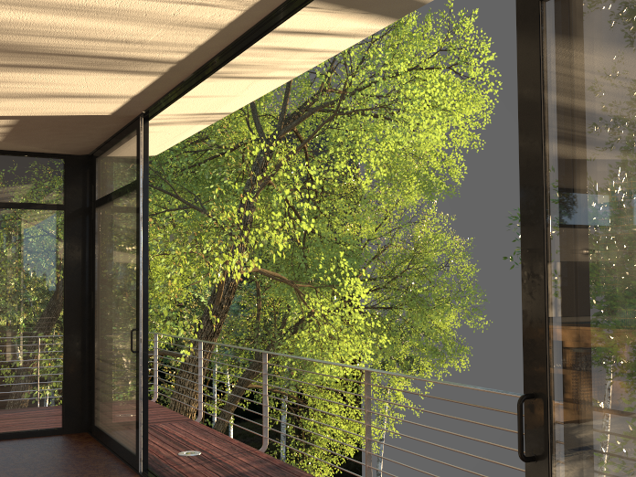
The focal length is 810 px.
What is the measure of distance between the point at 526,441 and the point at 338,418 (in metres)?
17.8

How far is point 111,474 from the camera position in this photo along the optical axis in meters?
5.59

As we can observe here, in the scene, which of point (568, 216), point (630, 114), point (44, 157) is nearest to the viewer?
point (630, 114)

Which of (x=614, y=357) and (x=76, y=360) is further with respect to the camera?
(x=76, y=360)

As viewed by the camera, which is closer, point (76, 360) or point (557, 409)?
point (557, 409)

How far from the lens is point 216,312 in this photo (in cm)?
1106

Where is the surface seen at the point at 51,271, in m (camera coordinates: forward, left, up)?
(7.24, 2.35, -0.30)

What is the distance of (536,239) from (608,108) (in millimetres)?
373

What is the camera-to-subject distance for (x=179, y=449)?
640 centimetres

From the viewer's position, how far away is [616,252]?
1.77 m

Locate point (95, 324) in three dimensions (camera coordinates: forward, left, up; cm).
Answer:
(706, 192, -75)

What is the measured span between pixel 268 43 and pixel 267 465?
306 cm

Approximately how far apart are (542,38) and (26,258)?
19.8ft

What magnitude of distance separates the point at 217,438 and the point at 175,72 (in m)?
3.48

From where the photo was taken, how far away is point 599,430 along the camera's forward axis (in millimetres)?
1805

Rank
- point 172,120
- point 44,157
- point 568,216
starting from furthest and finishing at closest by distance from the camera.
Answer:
point 44,157, point 172,120, point 568,216

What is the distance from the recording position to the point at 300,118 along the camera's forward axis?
14.0 metres

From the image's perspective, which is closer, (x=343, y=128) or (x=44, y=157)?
(x=44, y=157)

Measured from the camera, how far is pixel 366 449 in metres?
4.89

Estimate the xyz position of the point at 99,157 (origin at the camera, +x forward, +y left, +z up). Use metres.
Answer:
(7.04, 1.88, 0.69)

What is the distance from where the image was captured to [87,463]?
19.6 feet

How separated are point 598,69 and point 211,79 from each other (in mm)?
3344

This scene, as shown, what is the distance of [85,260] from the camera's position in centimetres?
737
